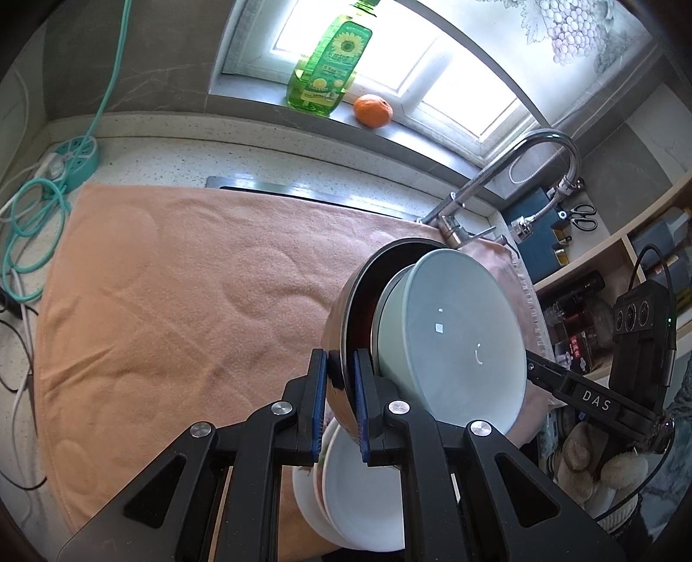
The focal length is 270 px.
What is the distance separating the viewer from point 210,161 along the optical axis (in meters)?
0.350

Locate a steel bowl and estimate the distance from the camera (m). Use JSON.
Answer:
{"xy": [341, 346], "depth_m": 0.114}

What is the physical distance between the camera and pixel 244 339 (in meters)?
0.234

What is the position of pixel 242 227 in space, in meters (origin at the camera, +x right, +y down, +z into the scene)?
(-0.114, -0.070, 0.288)

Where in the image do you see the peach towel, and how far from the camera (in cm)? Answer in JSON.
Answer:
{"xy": [181, 303], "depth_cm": 22.0}

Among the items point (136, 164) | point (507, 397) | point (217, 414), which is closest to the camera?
point (507, 397)

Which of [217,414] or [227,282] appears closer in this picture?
[217,414]

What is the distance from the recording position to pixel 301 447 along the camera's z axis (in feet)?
0.213

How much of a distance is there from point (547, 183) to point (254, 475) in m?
0.883

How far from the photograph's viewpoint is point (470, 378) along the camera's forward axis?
135 millimetres

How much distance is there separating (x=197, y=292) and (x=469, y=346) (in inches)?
9.24

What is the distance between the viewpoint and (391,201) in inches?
19.91

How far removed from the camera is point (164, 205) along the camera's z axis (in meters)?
0.251

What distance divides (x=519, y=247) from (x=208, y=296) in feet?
2.517

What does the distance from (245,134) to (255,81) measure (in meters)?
0.127

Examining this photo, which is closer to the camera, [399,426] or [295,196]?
[399,426]

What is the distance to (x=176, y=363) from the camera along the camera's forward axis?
19.7 cm

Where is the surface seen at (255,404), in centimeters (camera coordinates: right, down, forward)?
(-7.7, 10.5, 21.5)

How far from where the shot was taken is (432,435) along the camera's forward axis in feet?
0.209

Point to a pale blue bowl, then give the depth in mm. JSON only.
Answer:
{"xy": [450, 341], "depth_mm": 140}
